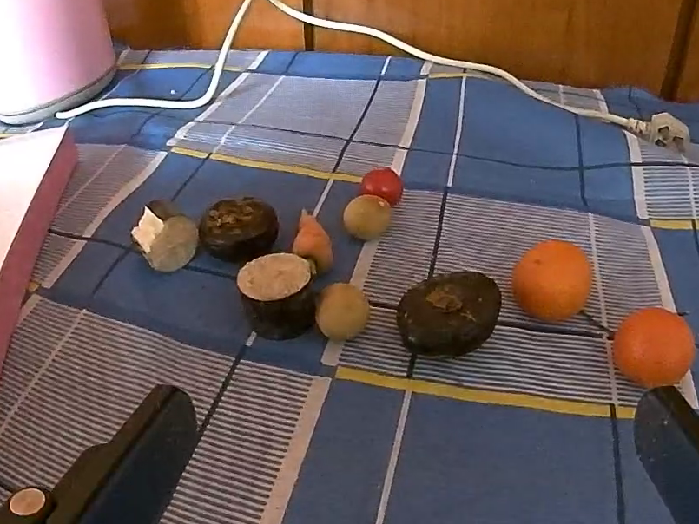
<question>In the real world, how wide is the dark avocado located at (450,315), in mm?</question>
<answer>approx. 46 millimeters</answer>
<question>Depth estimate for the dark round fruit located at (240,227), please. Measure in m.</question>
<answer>approx. 0.275 meters</answer>
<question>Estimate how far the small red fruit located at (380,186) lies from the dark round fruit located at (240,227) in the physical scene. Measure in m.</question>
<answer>approx. 0.089 meters</answer>
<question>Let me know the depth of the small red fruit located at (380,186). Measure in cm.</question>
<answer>approx. 32.0 centimeters</answer>
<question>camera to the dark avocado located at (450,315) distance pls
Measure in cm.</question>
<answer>approx. 22.8 centimeters</answer>
